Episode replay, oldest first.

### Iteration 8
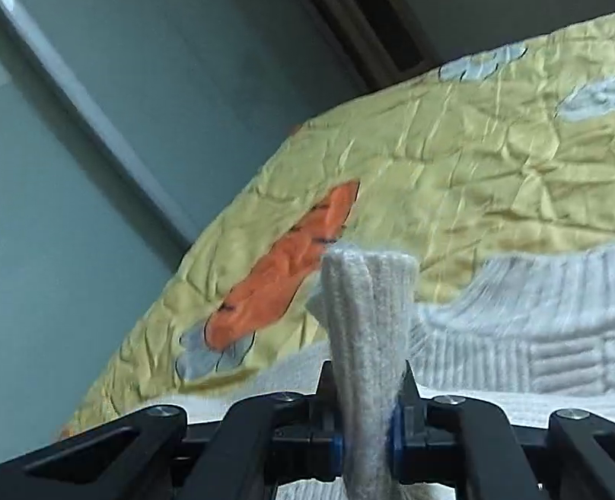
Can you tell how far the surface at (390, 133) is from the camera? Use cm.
54cm

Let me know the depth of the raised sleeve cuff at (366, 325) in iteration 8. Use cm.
10cm

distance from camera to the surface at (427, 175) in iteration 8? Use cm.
44cm


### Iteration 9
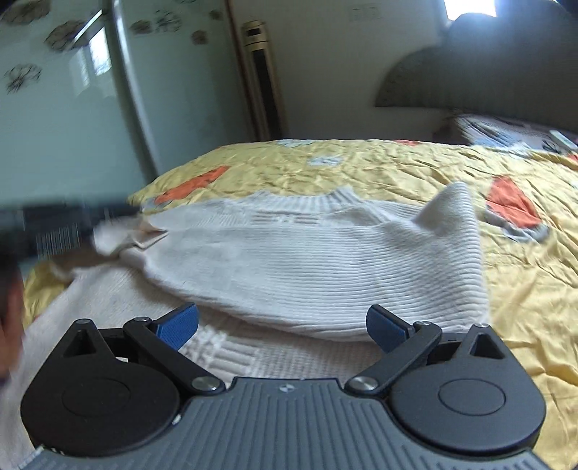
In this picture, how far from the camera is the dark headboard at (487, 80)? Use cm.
85cm


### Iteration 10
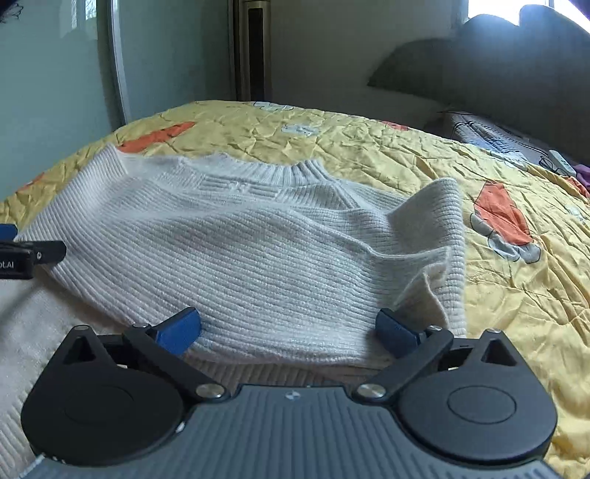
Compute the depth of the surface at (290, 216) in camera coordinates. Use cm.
21cm


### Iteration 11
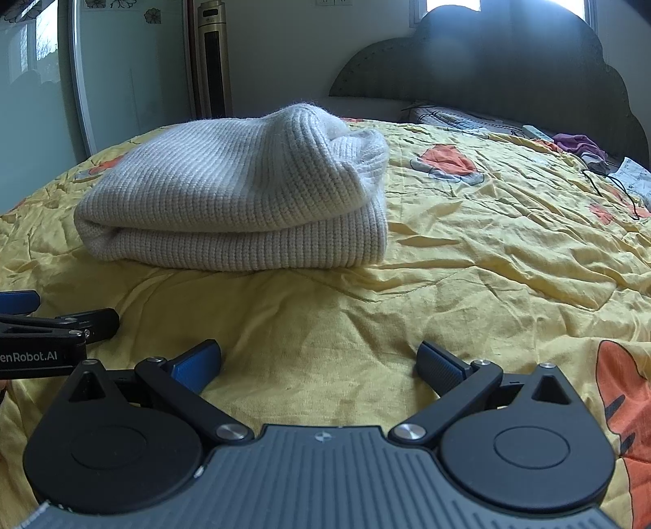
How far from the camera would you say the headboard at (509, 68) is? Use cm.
101cm

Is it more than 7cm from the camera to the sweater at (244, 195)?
Yep

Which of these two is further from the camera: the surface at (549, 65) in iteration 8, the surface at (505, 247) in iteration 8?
The surface at (549, 65) in iteration 8

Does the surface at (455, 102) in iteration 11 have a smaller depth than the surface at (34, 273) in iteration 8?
Nope

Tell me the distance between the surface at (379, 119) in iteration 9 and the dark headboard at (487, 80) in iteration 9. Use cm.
66cm

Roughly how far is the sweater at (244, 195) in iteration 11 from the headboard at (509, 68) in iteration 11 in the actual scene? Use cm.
159cm

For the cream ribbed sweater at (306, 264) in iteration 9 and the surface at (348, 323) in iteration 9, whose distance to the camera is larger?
The cream ribbed sweater at (306, 264) in iteration 9

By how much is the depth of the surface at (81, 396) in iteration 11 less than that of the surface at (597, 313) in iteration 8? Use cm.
16cm

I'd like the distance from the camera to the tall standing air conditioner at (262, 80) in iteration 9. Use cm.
116cm

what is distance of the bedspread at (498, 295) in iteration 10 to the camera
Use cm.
18cm

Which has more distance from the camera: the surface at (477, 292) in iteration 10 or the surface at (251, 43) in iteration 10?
The surface at (251, 43) in iteration 10

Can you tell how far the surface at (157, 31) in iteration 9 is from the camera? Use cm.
78cm

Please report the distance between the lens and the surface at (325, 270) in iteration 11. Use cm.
19cm

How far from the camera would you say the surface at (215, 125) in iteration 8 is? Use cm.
109cm

